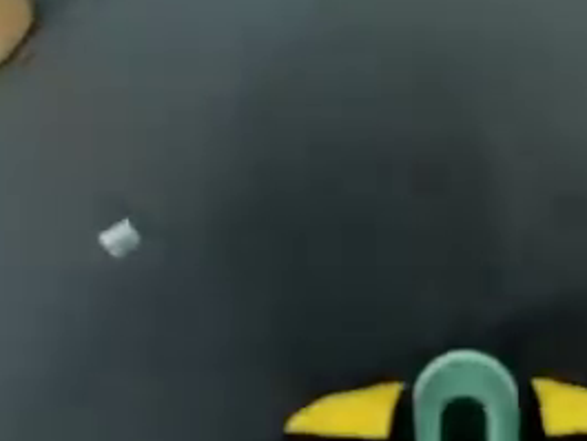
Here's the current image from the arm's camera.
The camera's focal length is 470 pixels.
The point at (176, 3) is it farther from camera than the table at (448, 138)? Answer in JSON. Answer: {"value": true}
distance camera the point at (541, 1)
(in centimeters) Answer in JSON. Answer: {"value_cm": 23.9}
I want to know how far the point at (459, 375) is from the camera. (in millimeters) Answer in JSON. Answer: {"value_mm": 110}
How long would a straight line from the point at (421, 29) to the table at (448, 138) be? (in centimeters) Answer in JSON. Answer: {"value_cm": 8.2}
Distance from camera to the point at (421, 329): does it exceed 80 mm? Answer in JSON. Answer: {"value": true}
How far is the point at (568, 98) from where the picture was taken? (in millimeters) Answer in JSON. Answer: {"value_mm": 194}
